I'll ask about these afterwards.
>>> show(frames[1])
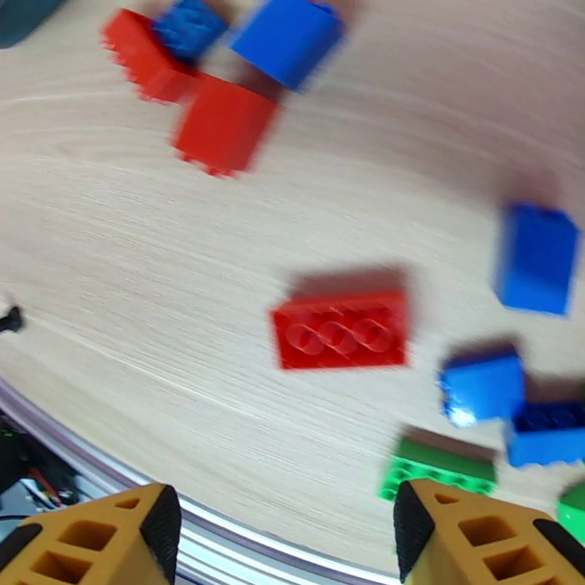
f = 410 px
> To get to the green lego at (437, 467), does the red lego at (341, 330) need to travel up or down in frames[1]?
Down.
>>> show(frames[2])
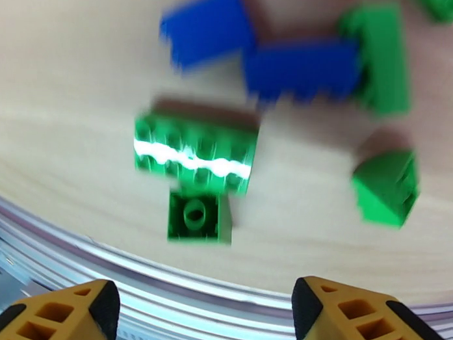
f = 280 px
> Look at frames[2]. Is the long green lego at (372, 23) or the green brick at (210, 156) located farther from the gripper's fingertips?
The long green lego.
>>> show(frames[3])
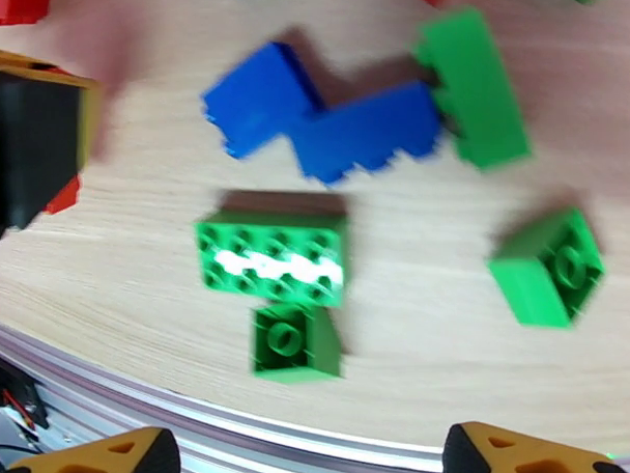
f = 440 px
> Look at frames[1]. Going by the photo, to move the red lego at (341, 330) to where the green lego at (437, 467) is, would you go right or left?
Right.
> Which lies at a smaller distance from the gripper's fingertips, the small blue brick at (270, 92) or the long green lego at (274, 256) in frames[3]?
The long green lego.
